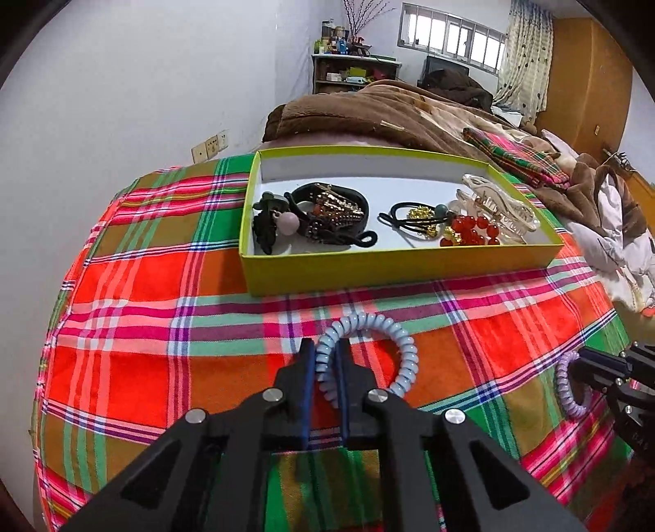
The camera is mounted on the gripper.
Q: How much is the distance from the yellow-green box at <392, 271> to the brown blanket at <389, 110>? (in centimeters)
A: 43.6
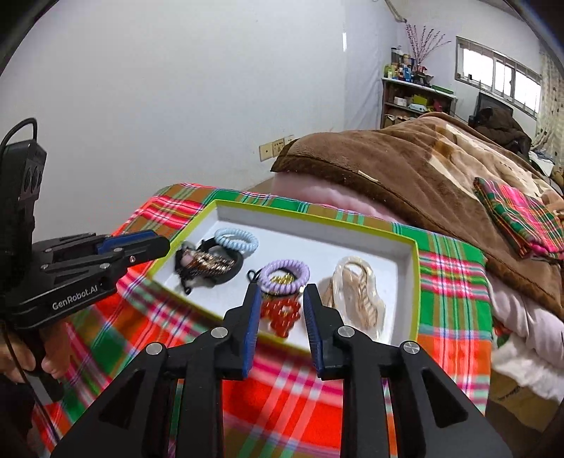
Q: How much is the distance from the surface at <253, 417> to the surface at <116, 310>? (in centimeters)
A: 21.2
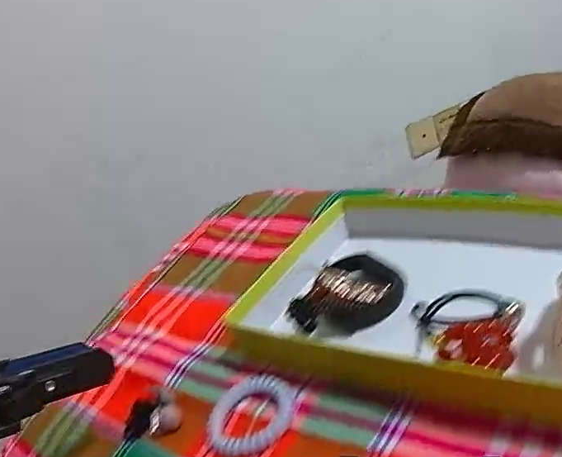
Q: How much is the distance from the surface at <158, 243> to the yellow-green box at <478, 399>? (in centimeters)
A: 87.0
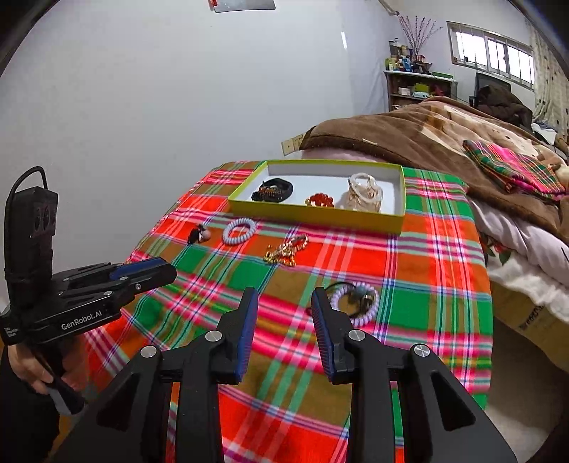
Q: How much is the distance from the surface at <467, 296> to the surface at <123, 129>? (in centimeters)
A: 110.5
